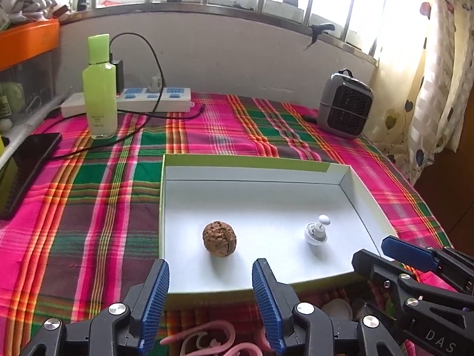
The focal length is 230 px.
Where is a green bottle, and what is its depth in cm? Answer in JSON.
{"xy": [99, 89], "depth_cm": 24.9}
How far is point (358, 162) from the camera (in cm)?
35.5
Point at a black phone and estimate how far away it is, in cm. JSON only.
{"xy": [19, 172], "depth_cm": 21.6}
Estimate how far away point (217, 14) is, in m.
0.407
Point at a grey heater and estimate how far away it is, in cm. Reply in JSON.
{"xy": [343, 104], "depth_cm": 36.7}
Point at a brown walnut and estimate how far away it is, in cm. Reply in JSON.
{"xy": [219, 239], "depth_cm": 17.5}
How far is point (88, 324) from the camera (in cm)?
7.0
